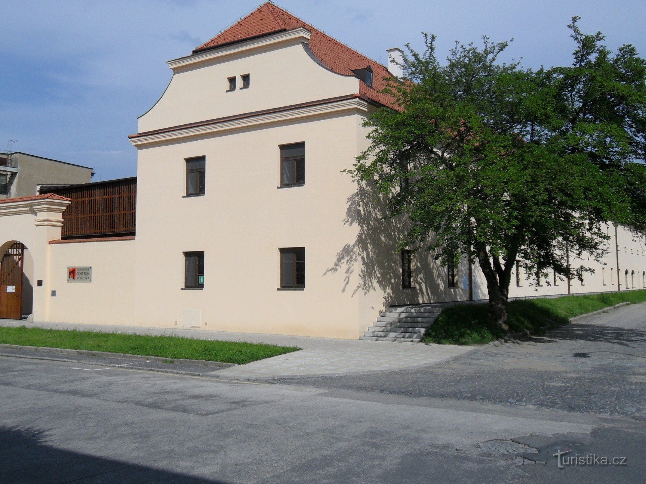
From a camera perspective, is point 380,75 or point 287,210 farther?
point 380,75

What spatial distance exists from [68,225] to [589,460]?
24056mm

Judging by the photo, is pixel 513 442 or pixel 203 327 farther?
pixel 203 327

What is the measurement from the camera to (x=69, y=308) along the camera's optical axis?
24520 millimetres

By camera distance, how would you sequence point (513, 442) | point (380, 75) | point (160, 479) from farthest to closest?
point (380, 75), point (513, 442), point (160, 479)

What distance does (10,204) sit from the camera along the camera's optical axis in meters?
25.2

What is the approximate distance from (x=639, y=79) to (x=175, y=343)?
14.2 meters

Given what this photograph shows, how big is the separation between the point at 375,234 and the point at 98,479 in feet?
47.5

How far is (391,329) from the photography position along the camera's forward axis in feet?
61.1

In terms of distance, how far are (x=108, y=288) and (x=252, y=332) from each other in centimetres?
701

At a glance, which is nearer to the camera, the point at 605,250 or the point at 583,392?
the point at 583,392

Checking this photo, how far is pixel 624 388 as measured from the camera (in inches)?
420

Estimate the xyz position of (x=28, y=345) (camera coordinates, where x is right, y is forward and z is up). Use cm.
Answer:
(-810, 1685, -285)

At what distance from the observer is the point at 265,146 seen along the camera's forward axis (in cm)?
2046

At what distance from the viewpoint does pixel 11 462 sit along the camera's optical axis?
20.5ft

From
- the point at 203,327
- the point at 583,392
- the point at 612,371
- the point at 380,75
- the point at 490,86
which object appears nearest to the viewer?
the point at 583,392

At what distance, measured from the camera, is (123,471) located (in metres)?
5.92

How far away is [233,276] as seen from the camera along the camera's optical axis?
2083 cm

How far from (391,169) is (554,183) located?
16.1 feet

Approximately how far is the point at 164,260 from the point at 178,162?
11.9 feet

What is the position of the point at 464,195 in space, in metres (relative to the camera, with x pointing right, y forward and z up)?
(3.39, 14.99, 1.13)

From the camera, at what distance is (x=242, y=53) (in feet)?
69.1

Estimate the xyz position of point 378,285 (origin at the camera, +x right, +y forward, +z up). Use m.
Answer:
(1.73, 19.51, -1.36)
